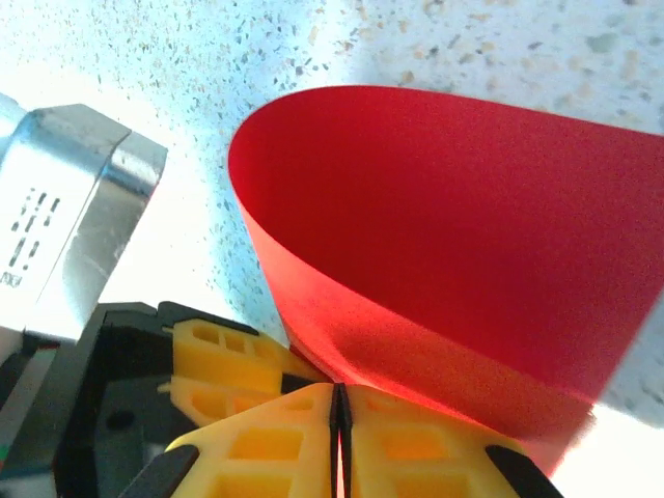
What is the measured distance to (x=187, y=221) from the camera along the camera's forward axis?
19.9cm

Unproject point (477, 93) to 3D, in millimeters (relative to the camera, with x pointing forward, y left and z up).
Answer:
(93, -33, 37)

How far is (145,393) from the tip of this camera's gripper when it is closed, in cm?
5.2

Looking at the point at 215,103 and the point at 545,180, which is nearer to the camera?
the point at 545,180

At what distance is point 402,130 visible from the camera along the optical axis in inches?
3.82

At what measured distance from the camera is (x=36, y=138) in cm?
7.4

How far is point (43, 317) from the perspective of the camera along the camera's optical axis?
0.268 feet

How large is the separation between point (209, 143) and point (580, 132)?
13.9 centimetres

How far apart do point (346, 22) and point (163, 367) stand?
0.388 ft

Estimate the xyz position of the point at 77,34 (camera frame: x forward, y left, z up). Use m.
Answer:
(0.243, 0.155, 0.132)

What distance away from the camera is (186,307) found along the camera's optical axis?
151mm

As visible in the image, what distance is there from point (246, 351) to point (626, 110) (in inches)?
4.94

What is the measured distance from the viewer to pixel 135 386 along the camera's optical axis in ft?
0.353

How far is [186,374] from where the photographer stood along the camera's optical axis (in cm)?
13.2

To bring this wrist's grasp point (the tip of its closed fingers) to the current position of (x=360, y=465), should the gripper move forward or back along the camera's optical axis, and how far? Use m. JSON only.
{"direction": "back", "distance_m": 0.036}

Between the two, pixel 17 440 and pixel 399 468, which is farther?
pixel 17 440

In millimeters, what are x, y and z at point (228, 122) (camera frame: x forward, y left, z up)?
(160, 41, 51)

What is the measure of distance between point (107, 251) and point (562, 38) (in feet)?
0.339

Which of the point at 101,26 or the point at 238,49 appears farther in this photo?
the point at 101,26

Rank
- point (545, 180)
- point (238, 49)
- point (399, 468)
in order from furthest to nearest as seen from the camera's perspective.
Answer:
1. point (238, 49)
2. point (545, 180)
3. point (399, 468)

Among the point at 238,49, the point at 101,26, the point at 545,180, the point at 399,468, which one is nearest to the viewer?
the point at 399,468

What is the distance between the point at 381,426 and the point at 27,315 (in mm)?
73

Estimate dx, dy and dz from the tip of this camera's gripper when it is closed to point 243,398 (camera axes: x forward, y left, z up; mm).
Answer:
(26, 28, -8)

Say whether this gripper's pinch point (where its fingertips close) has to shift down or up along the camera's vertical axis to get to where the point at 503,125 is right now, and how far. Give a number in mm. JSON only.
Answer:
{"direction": "up", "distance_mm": 62}

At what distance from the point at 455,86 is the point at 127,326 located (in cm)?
11.5

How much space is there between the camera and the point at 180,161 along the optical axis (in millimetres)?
192

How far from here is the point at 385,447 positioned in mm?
68
